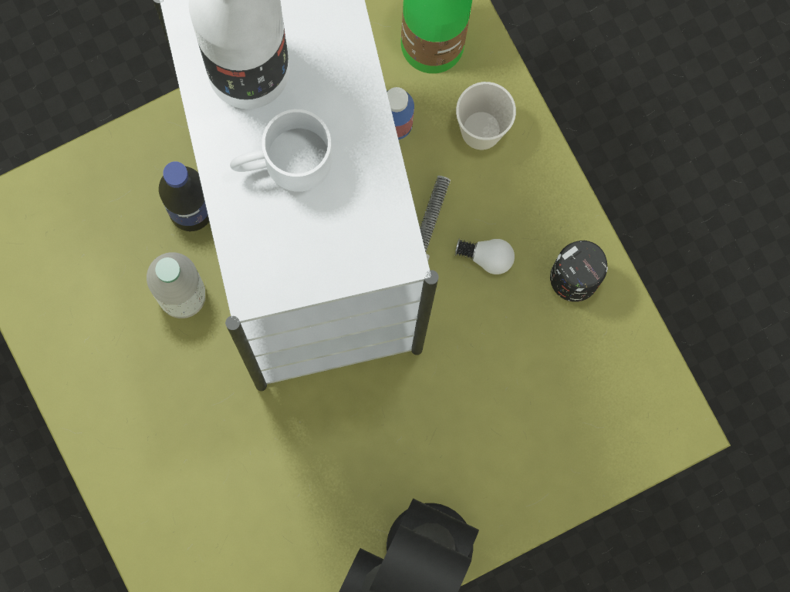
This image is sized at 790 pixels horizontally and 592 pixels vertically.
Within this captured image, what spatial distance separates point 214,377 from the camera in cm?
270.2

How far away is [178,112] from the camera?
2758mm

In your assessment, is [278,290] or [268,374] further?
[268,374]

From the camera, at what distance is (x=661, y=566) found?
3.346 metres

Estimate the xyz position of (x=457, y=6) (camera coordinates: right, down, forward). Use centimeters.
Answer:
(7.9, -36.3, 252.7)

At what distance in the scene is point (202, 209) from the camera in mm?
2639

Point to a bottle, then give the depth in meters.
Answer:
[176,285], 2.548 meters

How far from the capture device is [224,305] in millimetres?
2717

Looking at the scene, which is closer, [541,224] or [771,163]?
[541,224]

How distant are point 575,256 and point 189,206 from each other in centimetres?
50.2

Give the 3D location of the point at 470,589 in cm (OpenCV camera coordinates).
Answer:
(12.6, 48.5, 333.6)

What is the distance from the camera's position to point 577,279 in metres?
2.612

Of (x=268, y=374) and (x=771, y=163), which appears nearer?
(x=268, y=374)

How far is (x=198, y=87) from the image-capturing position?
2154mm

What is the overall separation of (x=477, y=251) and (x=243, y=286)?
0.636m

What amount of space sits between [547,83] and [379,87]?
1350 millimetres

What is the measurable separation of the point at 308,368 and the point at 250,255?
22.90 inches

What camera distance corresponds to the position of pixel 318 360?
269.2 cm
